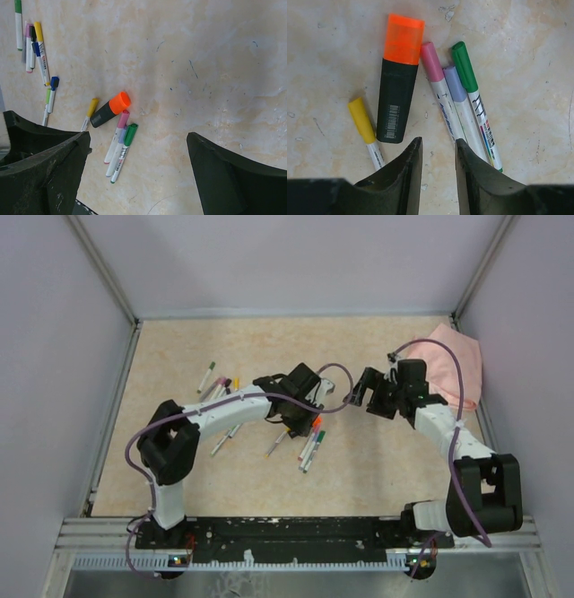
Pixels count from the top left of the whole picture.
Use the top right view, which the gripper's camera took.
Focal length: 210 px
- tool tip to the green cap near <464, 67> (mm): 66
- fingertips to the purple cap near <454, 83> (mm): 55
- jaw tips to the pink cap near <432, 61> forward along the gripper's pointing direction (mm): 59
